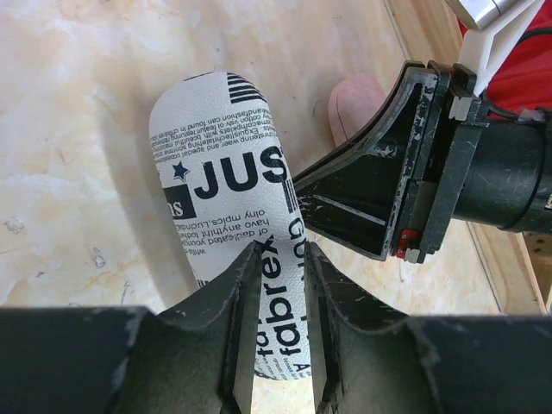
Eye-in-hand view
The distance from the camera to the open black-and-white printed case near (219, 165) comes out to 15.1 cm.
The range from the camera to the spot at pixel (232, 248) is 15.9 cm.
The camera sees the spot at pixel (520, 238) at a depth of 40.3 cm.
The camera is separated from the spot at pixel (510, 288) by 45.1 cm.
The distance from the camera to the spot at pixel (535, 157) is 15.5 cm.
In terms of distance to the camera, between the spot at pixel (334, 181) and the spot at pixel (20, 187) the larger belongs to the spot at pixel (334, 181).
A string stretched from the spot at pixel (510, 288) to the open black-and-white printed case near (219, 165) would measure 47.1 cm.
